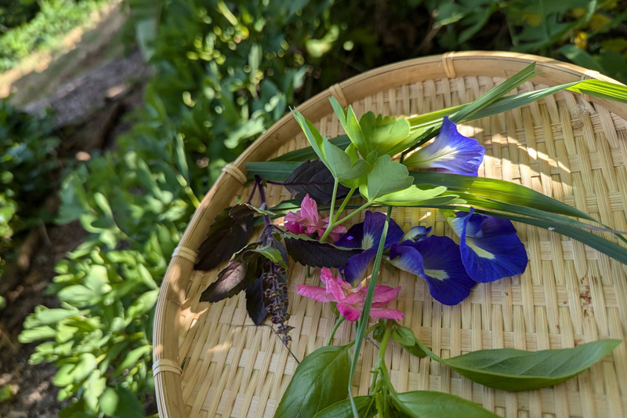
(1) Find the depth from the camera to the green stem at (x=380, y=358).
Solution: 25.1 centimetres
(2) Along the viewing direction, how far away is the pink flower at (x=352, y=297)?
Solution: 26.4 centimetres
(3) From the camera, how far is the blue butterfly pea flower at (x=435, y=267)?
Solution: 27.3 centimetres
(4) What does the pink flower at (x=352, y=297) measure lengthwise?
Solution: 5.2 centimetres
